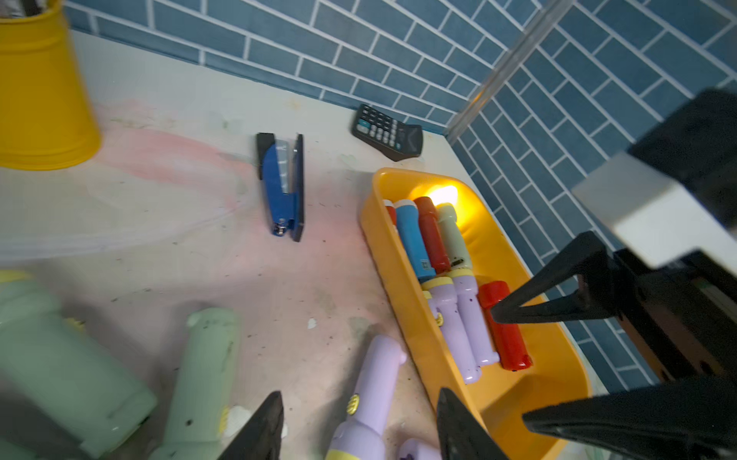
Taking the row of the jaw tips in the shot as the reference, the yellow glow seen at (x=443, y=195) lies above it.
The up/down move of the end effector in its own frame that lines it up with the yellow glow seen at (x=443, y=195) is 0.041 meters down.
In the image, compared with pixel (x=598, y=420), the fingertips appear higher.
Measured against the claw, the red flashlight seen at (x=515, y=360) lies right.
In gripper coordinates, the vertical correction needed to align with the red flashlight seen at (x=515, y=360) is 0.204 meters down.
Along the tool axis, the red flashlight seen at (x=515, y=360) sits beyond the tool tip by 0.190 meters.
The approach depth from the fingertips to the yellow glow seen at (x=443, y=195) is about 0.373 meters.
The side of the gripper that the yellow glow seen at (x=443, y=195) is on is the right.
